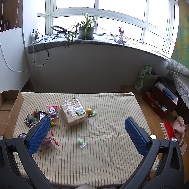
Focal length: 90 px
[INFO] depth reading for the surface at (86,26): 0.539 metres.
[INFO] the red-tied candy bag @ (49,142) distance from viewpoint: 0.229 metres.
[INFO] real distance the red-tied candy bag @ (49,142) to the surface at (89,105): 0.230 metres.
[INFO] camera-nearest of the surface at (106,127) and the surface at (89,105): The surface at (106,127).
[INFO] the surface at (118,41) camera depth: 0.675 metres.
